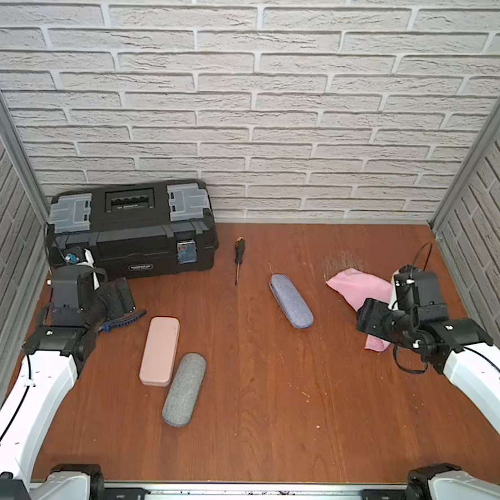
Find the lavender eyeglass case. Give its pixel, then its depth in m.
(283, 289), 1.037 m
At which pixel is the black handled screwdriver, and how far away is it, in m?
(239, 244), 1.148 m
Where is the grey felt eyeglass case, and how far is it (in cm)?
(179, 407), 84.4 cm
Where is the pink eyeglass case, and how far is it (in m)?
(160, 357), 0.924 m
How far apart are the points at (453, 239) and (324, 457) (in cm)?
76.5
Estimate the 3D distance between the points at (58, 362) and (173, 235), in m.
0.483
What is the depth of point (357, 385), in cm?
91.3
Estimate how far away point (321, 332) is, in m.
0.999
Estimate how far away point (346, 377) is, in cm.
92.7
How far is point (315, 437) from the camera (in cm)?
84.4
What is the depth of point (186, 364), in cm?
90.6
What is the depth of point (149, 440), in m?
0.839
